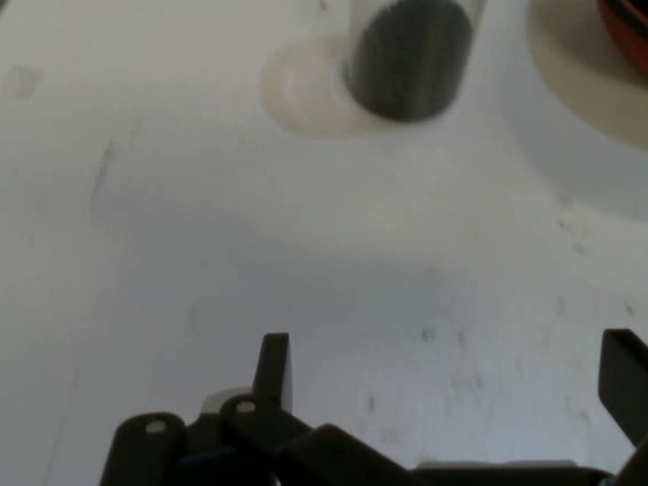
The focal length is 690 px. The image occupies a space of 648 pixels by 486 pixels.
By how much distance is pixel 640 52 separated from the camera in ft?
1.181

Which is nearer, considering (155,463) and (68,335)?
(155,463)

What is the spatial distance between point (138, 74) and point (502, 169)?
0.690 ft

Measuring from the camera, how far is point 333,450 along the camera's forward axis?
0.359 feet

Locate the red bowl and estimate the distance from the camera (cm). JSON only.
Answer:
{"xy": [635, 14], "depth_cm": 33.6}

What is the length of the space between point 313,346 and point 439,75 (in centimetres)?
14.9

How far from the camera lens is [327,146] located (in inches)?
14.71

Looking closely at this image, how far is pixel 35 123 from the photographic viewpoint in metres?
0.385

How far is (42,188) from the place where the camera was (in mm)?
367

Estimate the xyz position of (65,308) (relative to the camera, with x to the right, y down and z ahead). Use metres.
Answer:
(-0.125, 0.032, 0.338)

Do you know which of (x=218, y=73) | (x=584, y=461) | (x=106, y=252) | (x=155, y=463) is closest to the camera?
(x=155, y=463)

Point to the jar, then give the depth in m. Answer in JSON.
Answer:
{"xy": [411, 52], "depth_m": 0.333}

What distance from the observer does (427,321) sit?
330 mm

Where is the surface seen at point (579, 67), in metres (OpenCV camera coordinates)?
(0.142, -0.098, 0.391)

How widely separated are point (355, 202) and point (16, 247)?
0.568ft

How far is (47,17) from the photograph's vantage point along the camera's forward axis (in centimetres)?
41.7

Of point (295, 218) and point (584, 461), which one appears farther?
point (295, 218)

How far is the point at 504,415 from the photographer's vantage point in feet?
1.018

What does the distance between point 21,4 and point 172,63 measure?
0.353 ft
